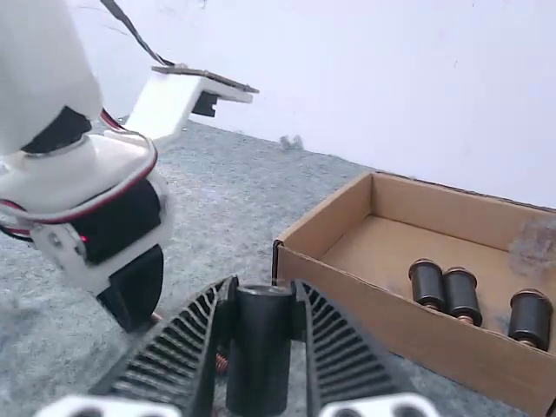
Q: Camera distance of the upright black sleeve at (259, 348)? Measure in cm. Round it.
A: 12
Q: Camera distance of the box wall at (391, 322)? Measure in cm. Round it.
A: 21
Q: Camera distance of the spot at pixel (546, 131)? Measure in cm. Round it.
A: 38
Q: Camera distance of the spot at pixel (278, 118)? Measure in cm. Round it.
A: 56
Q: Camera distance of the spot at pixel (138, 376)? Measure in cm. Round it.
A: 8
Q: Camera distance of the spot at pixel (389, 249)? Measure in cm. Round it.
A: 31
